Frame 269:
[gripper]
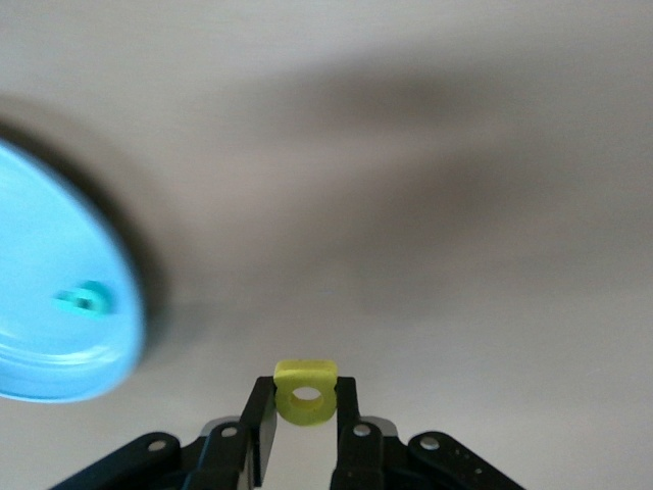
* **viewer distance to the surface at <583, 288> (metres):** 0.217
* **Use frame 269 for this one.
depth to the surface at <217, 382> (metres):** 0.285
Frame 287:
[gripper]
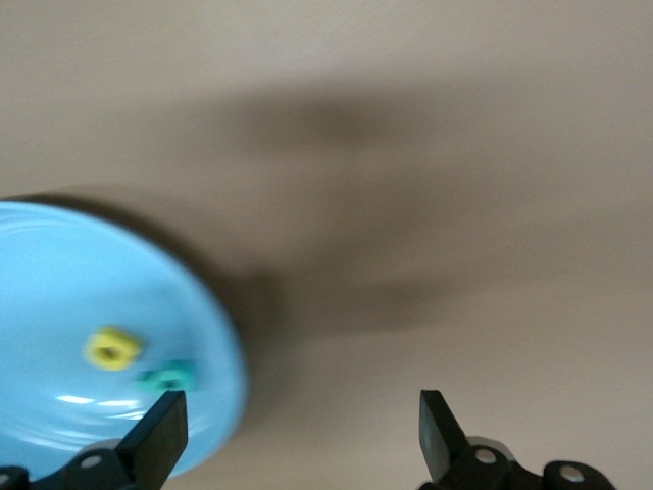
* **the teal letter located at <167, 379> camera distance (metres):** 0.241
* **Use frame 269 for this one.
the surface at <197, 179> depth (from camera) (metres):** 0.209
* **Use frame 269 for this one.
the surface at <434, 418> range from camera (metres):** 0.280
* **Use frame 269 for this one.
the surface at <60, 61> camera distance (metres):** 0.188
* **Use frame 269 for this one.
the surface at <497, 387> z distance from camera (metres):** 0.259
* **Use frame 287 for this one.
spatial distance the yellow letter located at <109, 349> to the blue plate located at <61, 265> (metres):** 0.057
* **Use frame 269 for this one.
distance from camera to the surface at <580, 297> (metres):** 0.220
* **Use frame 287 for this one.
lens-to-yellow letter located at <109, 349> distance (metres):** 0.234
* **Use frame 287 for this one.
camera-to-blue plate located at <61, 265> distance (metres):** 0.211
